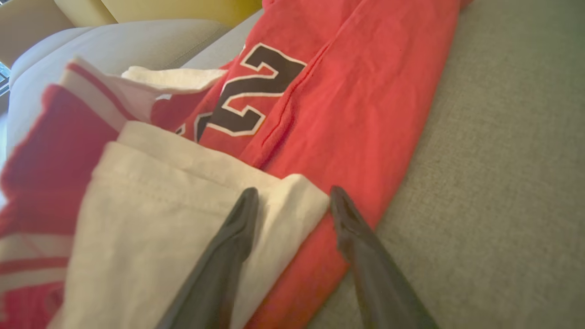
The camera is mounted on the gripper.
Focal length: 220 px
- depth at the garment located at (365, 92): 5 inches.
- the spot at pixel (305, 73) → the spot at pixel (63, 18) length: 106 inches.
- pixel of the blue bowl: Can't see any blue bowl.
